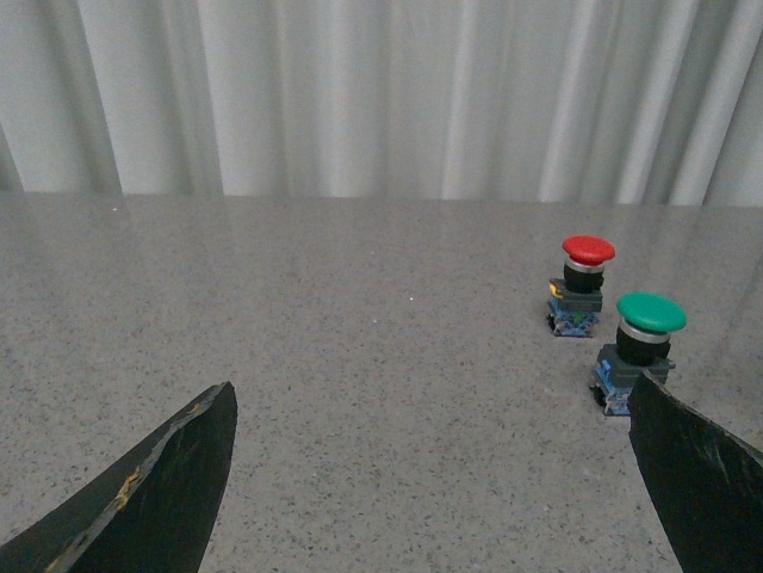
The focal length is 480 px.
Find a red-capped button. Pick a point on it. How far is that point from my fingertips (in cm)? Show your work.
Where the fingertips would meet: pixel (422, 393), depth ≈ 10.2 cm
Red-capped button: pixel (591, 251), depth ≈ 35.4 cm
Ahead = object depth - fingertip depth = 35.4 - 10.2 = 25.2 cm
Right of the fingertips ≈ 14.8 cm
Down from the fingertips ≈ -5.3 cm
Distance = √(ahead² + right² + down²) = √(25.2² + 14.8² + (-5.3)²) = 29.7 cm
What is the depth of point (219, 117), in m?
0.643
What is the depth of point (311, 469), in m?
0.269
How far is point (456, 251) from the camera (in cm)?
53.7
